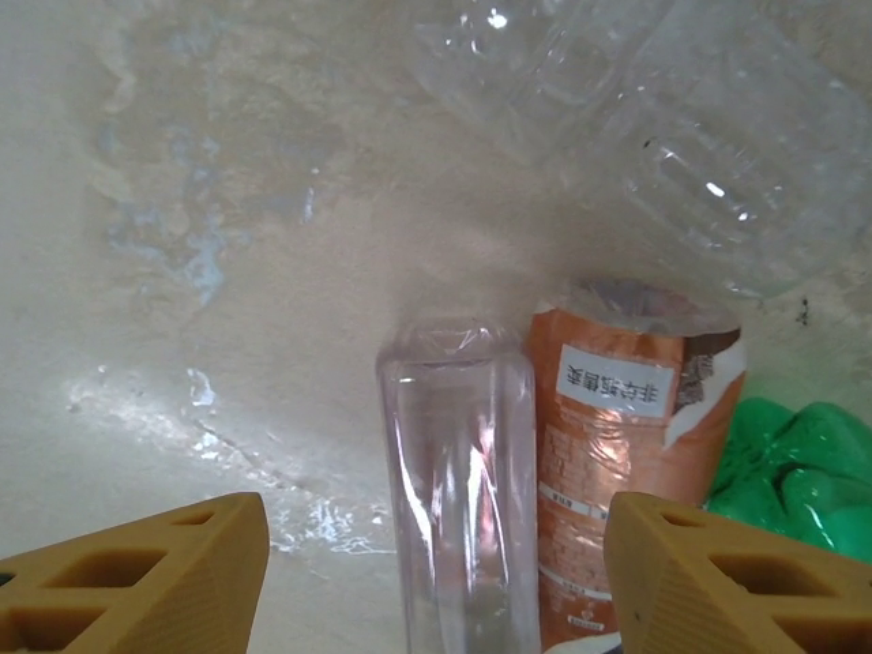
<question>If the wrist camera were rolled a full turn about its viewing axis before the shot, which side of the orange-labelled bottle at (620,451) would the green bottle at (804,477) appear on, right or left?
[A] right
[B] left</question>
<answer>[A]</answer>
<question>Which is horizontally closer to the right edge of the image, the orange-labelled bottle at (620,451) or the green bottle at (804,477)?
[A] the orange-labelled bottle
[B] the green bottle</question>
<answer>[B]</answer>
